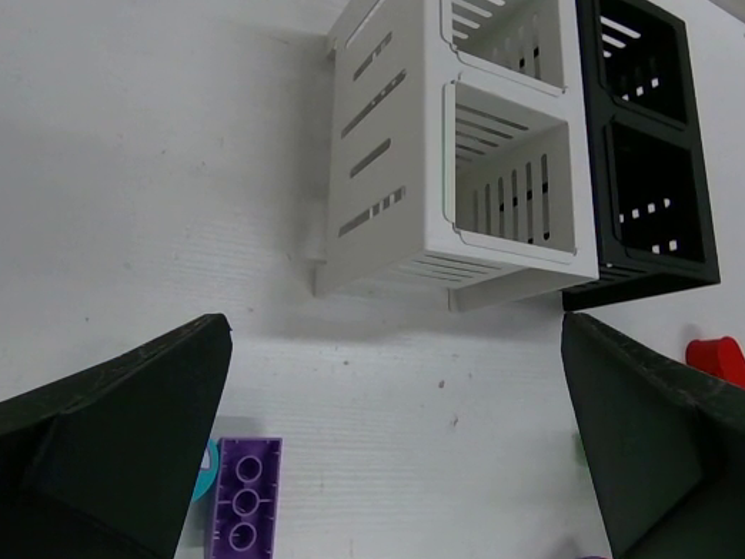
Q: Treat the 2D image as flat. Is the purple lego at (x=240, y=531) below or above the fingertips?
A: Below
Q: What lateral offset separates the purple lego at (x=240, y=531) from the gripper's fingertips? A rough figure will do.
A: Left 8 centimeters
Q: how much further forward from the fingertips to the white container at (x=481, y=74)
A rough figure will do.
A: Approximately 16 centimeters
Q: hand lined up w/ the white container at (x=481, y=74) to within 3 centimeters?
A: No
